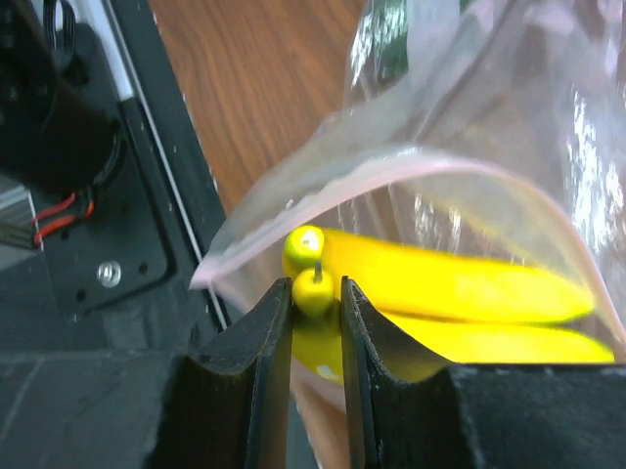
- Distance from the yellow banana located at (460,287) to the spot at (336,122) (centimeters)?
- The distance is about 13.3 centimetres.
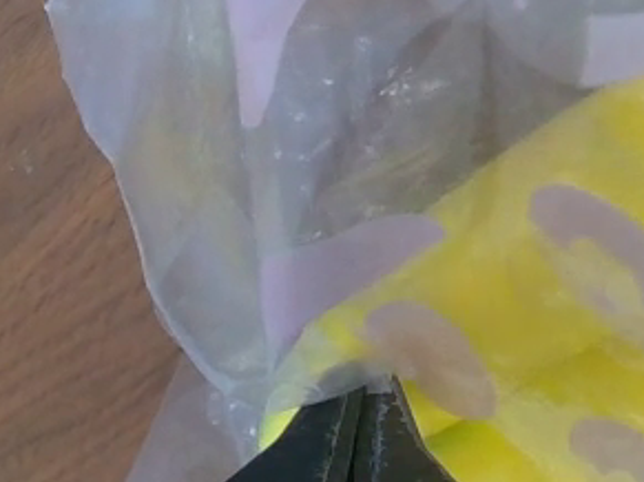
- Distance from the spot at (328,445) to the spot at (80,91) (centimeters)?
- The distance is about 9.8 centimetres.
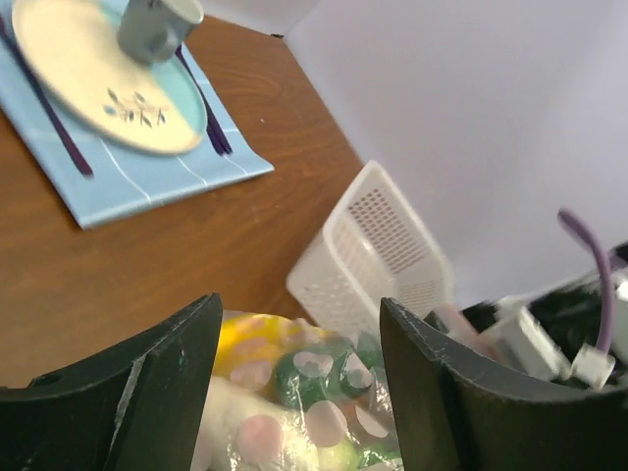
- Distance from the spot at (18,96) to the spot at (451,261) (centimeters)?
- The distance is about 95.2 centimetres.
